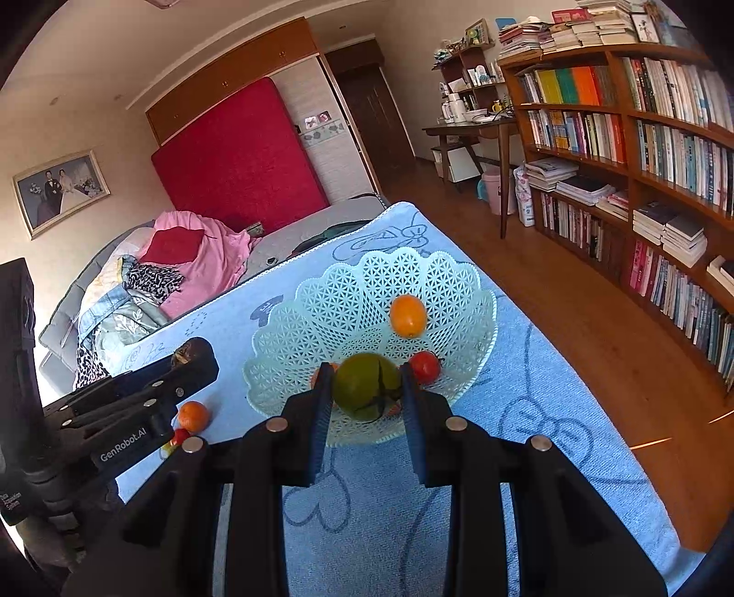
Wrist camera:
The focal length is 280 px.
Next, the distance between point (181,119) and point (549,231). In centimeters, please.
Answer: 406.1 cm
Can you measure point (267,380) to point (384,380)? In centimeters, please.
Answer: 15.5 cm
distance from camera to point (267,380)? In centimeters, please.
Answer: 22.8 cm
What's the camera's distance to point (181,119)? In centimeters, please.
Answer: 246.0 cm
